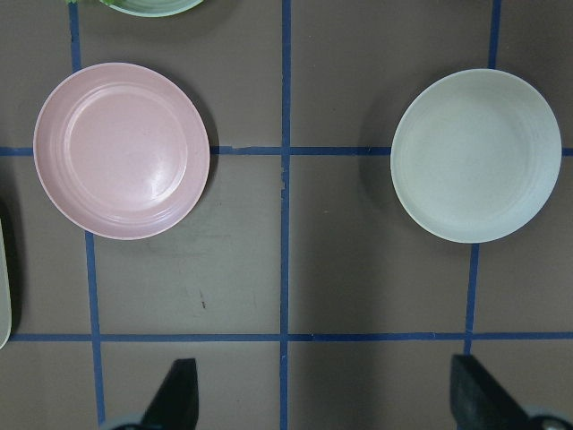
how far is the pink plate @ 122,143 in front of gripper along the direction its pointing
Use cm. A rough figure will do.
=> 35cm
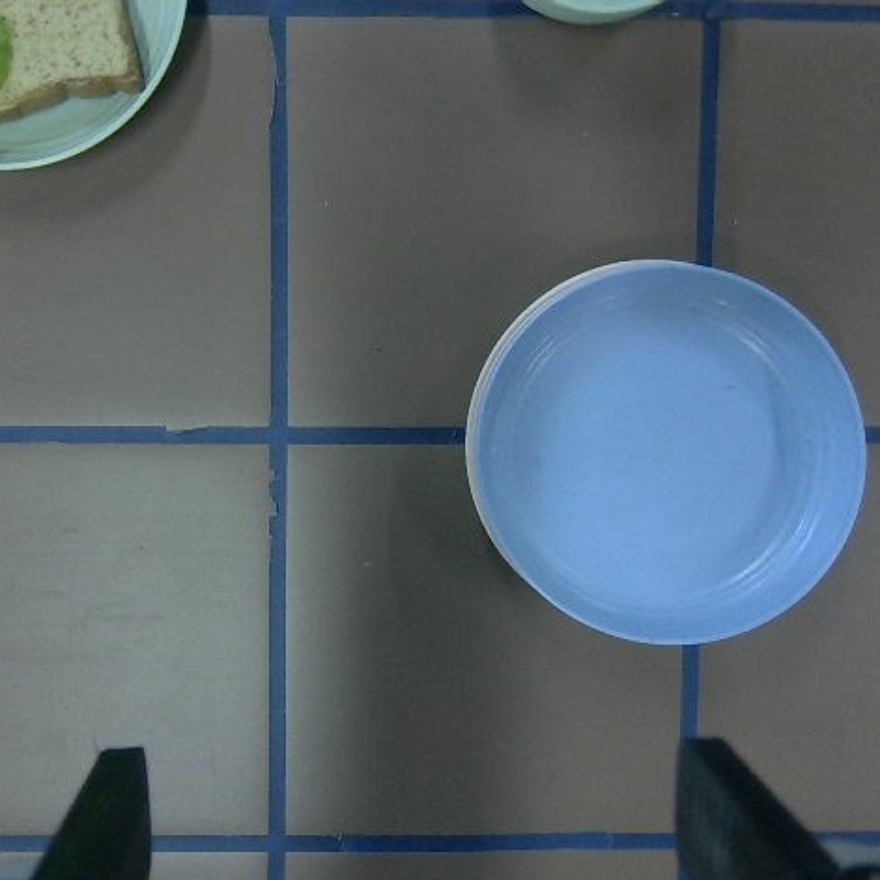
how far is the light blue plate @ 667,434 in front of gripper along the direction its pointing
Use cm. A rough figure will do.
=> 34cm
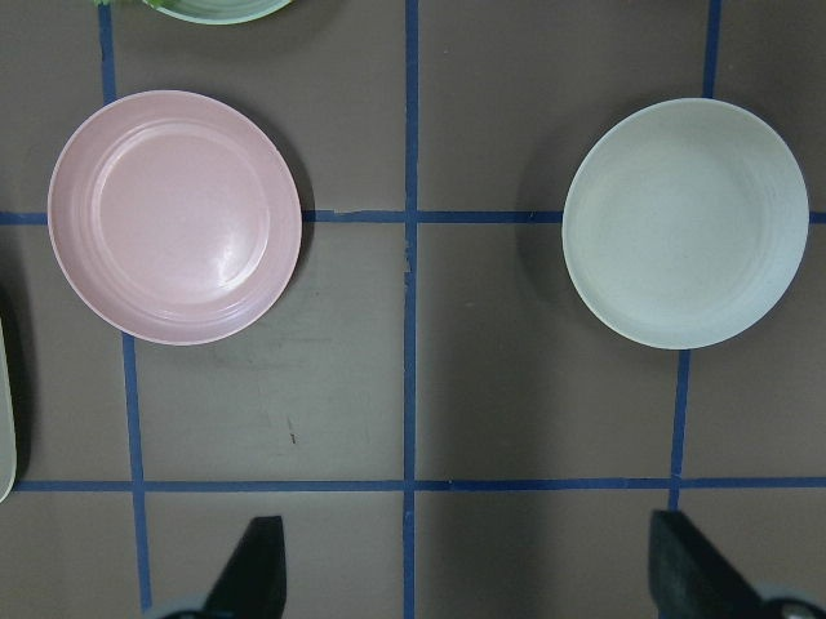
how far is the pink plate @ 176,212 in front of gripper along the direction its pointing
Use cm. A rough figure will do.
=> 35cm
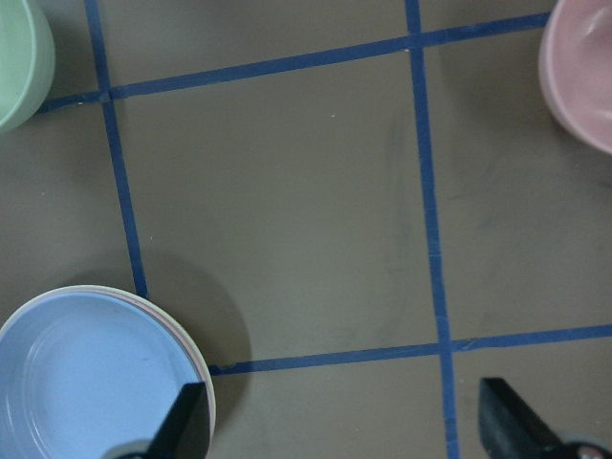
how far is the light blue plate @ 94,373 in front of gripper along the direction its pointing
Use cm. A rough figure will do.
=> 21cm
